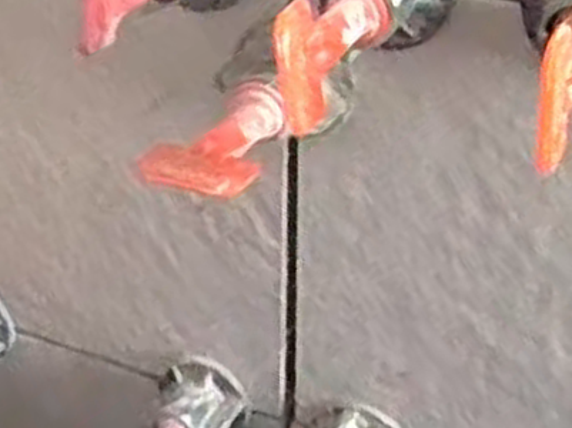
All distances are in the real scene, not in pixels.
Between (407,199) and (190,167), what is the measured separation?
0.233 ft

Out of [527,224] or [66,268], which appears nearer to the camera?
[527,224]

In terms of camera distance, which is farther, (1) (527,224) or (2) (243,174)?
(1) (527,224)

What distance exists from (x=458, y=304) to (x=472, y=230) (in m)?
0.025

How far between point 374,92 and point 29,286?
15.4 cm

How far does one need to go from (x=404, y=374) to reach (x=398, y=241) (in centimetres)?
4.5

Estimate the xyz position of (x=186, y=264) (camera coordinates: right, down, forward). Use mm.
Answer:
(-30, 15, 331)

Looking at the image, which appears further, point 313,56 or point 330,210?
point 330,210

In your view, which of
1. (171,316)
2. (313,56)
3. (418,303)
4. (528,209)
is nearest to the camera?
(313,56)

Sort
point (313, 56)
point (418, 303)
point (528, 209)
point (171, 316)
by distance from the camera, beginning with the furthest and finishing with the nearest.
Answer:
point (171, 316) → point (418, 303) → point (528, 209) → point (313, 56)

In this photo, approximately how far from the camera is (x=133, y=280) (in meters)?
0.345

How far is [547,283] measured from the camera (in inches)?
11.08

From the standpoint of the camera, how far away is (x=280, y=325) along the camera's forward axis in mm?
328

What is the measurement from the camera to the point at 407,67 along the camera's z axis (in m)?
0.266

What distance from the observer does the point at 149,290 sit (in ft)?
1.128

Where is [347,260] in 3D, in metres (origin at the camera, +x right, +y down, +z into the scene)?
(0.017, 0.013, 0.304)

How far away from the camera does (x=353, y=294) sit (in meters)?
0.310

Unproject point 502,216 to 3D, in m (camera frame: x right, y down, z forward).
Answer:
(0.054, 0.001, 0.276)

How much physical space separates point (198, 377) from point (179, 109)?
9.2 cm

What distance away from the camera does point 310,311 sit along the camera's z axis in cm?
32.0

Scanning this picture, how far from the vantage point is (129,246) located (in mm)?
338

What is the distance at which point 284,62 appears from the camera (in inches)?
8.30
